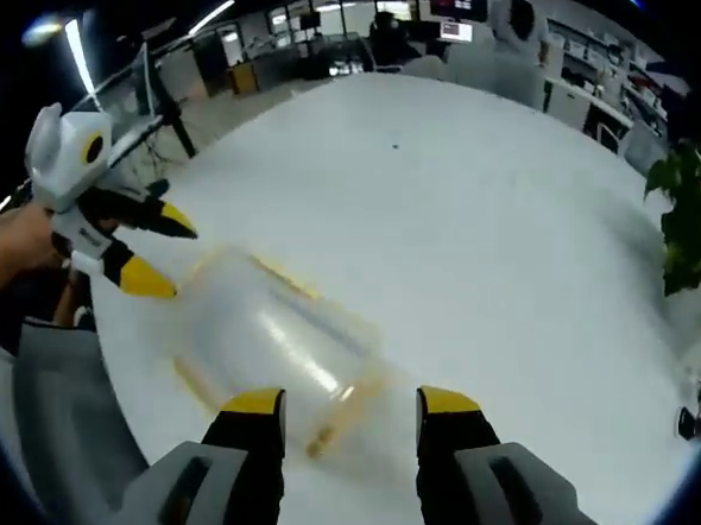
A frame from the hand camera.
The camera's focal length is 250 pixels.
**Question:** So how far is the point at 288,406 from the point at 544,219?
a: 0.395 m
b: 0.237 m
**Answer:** a

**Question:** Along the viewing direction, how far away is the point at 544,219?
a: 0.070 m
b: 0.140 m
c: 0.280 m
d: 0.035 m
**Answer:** c

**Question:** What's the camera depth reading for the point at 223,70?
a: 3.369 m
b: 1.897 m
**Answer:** a

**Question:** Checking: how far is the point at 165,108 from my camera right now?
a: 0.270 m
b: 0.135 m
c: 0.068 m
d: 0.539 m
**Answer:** d

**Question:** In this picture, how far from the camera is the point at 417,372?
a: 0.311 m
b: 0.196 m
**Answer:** b

